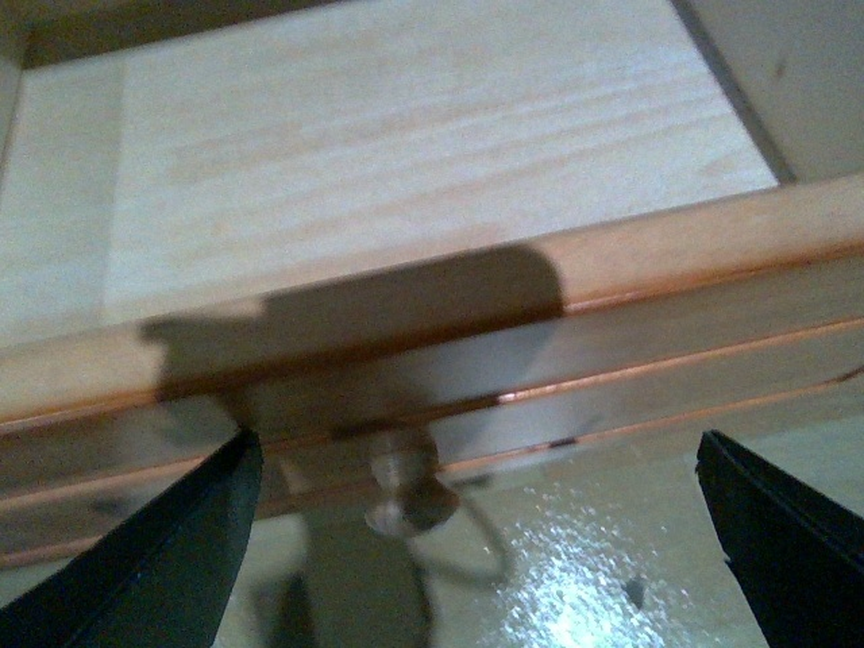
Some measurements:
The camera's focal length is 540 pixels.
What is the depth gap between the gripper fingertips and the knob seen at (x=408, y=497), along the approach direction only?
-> 0.010 metres.
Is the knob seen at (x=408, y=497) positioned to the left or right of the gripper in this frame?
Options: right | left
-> left
